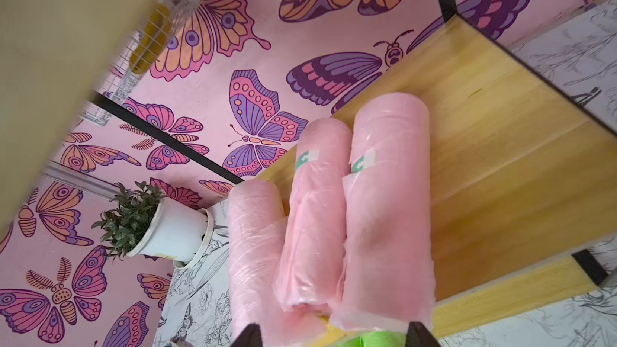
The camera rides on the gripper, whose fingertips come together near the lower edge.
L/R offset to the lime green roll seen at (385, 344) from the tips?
5.4 cm to the right, roughly.
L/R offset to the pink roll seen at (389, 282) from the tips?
2.8 cm to the right, roughly.
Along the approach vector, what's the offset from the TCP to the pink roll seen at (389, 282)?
3.1 cm more.
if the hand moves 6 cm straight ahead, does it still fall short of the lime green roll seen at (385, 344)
Yes.
